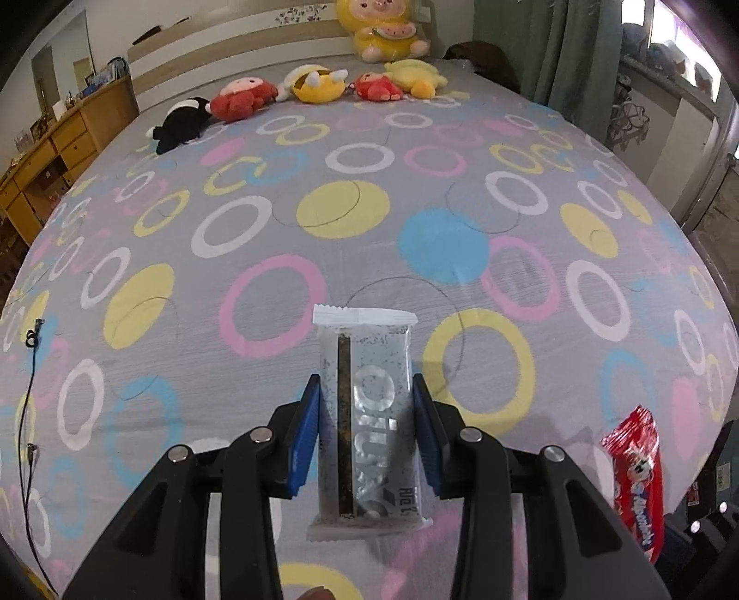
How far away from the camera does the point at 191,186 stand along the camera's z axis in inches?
14.57

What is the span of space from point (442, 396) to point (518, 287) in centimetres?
13.8

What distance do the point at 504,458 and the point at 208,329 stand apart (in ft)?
0.80

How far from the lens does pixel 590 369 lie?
20.0 centimetres

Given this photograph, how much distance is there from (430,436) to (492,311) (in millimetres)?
185

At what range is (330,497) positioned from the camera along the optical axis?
8.9cm

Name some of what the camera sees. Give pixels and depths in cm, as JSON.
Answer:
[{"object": "bed cover", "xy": [277, 258], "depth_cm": 27.0}, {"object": "silver wrapper", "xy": [367, 415], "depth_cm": 10.3}]

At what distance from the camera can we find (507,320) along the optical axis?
231mm

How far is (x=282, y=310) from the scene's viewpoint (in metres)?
0.24

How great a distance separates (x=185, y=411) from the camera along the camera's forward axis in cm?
18.5

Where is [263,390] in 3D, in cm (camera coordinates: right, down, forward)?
(-7.7, 6.0, 19.7)

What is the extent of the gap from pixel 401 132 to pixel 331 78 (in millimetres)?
275

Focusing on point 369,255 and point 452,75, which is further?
point 452,75

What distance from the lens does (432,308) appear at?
237 millimetres

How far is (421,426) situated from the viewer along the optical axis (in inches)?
3.63

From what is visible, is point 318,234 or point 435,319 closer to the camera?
point 435,319

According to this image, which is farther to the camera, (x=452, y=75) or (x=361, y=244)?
(x=452, y=75)

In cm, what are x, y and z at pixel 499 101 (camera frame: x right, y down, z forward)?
(42.0, -65.5, 63.7)
